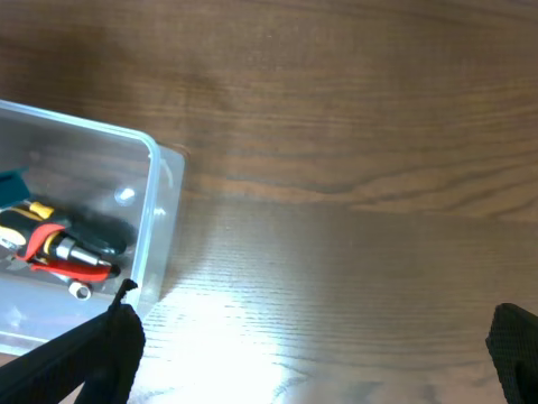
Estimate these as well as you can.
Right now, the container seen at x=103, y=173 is 349 mm from the gripper tips.
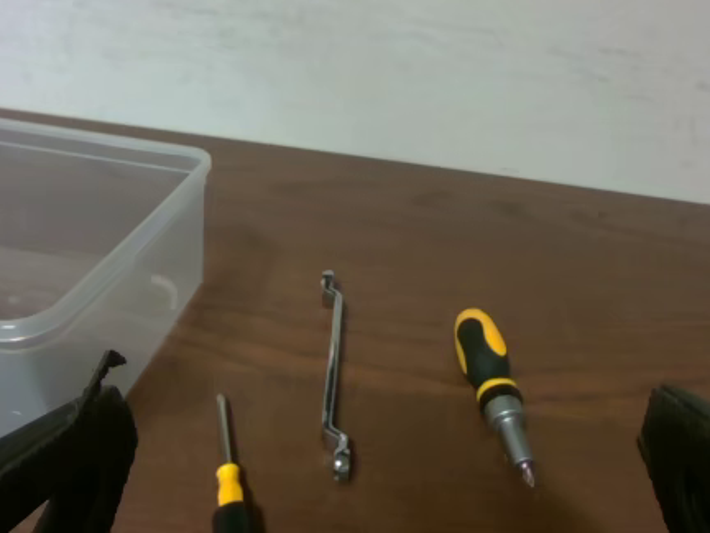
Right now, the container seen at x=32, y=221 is 373 mm from the gripper tips.
